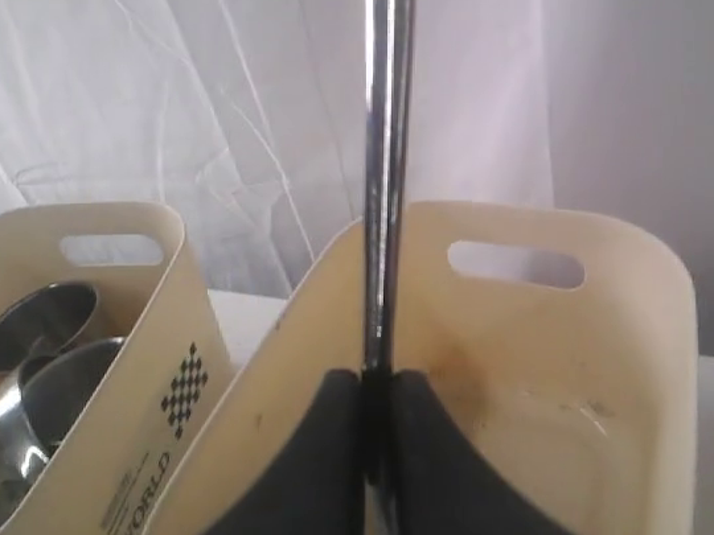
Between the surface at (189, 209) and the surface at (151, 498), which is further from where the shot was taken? surface at (189, 209)
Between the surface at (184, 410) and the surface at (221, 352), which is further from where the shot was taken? surface at (221, 352)
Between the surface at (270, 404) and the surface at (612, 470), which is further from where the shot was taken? surface at (612, 470)
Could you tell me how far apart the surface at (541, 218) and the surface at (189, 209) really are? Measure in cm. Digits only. 34.0
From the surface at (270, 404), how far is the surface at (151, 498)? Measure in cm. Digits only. 10.3
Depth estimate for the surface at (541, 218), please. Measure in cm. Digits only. 33.9
